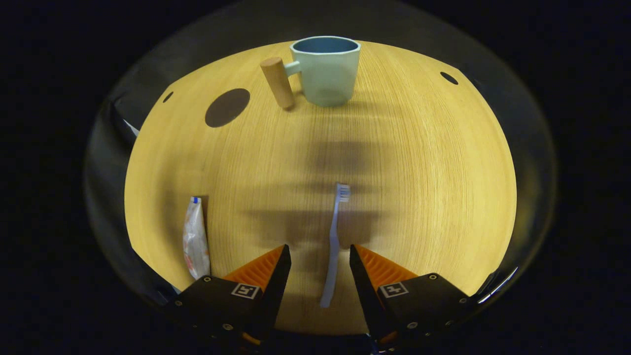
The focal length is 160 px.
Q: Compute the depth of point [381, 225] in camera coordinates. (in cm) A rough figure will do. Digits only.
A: 17
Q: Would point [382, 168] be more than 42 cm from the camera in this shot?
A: no
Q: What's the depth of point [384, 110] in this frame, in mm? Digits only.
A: 191
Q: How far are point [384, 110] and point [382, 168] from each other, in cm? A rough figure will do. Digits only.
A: 10
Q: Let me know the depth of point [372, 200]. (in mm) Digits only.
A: 179
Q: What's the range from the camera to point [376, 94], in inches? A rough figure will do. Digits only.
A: 8
